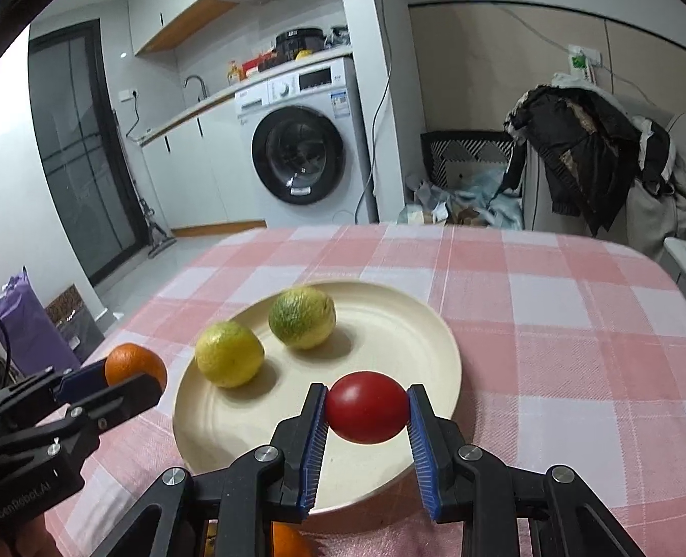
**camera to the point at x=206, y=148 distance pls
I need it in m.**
Roughly 2.15 meters.

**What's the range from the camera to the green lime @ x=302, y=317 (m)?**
Roughly 0.24 meters from the viewpoint.

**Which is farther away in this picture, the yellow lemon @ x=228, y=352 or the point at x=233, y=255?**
The point at x=233, y=255 lies farther out.

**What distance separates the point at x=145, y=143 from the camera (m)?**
The camera is 2.38 meters from the point at x=145, y=143.

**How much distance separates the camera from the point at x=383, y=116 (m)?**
Somewhere near 1.50 meters.

